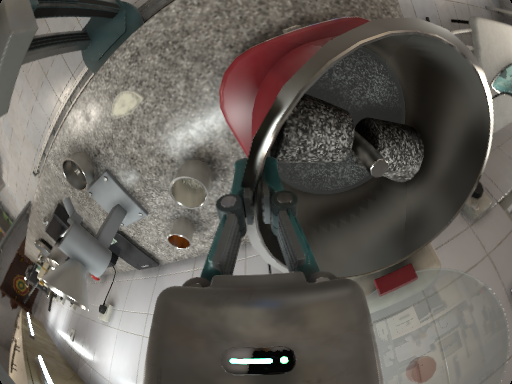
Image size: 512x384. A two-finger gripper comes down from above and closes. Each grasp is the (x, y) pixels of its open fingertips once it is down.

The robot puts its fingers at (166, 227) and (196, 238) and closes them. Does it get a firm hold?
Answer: Yes

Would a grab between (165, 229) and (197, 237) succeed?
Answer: Yes

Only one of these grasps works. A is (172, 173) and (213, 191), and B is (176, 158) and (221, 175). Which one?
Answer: A

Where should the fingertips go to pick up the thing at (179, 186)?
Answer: [[171, 175], [213, 192]]

